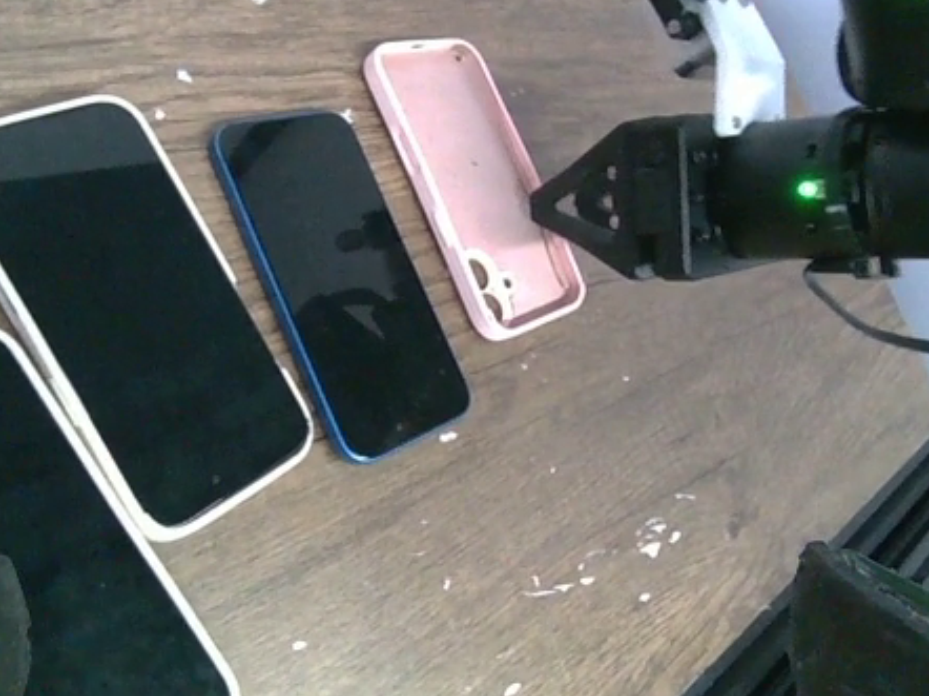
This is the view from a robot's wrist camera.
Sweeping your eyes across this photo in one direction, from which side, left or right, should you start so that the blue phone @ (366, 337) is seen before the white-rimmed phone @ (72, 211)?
right
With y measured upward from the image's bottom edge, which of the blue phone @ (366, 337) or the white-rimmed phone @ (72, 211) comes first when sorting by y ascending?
the blue phone
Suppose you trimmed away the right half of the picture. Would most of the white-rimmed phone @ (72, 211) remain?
yes
